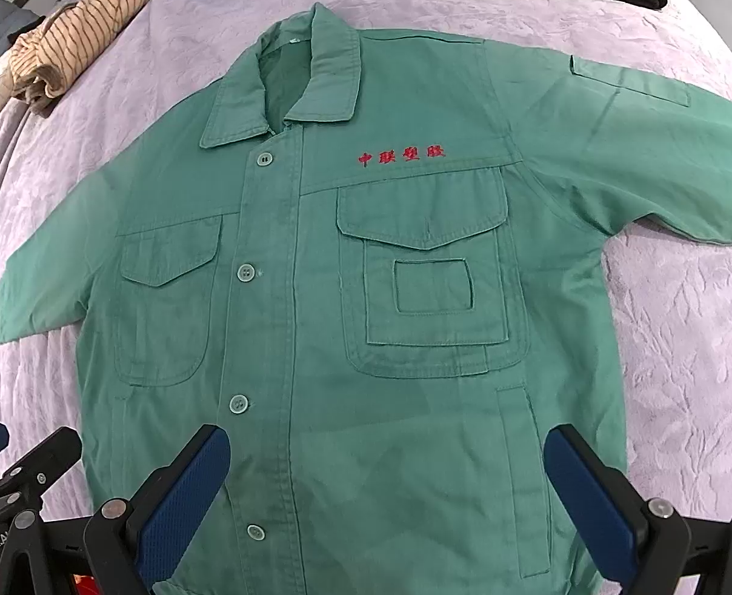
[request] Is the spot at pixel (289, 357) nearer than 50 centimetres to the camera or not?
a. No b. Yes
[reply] b.
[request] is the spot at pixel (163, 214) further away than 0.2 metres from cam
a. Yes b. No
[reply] a.
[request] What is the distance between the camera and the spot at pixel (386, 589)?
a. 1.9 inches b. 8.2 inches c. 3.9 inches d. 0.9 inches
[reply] b.
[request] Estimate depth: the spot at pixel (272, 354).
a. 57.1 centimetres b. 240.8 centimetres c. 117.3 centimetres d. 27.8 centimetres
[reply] d.
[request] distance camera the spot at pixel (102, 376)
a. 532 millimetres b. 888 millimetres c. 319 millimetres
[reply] c.
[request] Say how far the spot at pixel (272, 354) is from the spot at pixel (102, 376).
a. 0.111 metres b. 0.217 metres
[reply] b.
